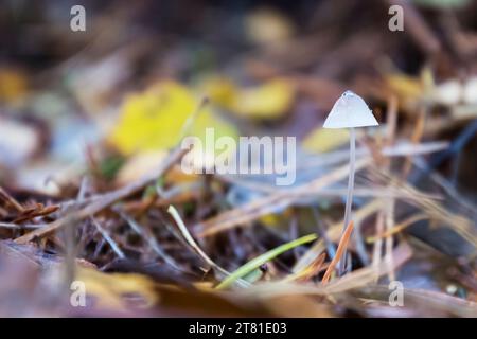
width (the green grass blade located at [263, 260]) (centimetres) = 0.2
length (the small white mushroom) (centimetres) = 3.9
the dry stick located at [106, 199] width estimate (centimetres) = 0.3
